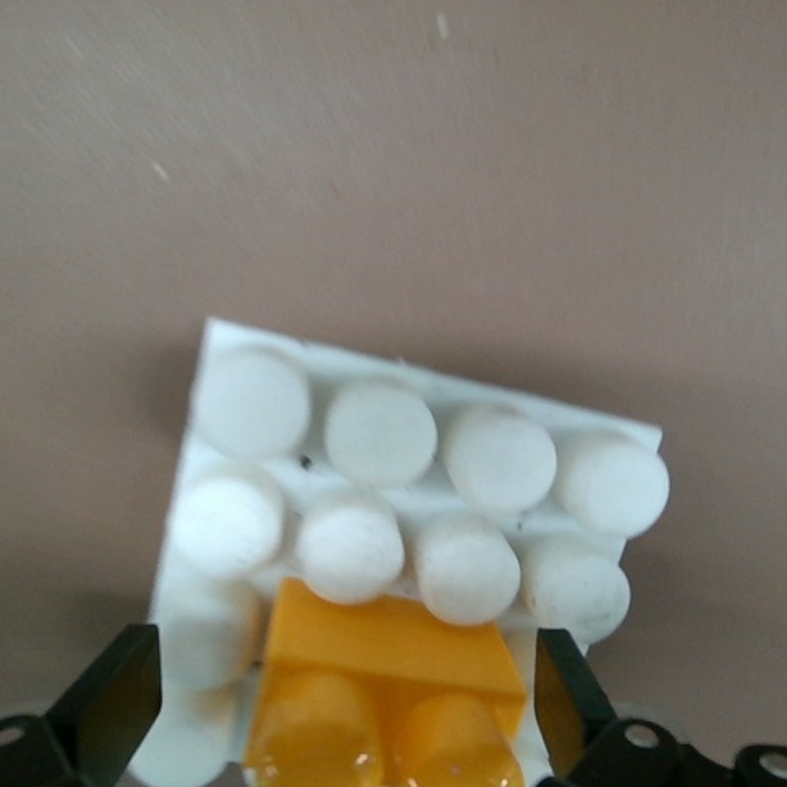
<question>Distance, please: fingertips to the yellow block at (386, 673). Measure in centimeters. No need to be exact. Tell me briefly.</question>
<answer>The distance from the fingertips to the yellow block at (386, 673) is 2cm.</answer>
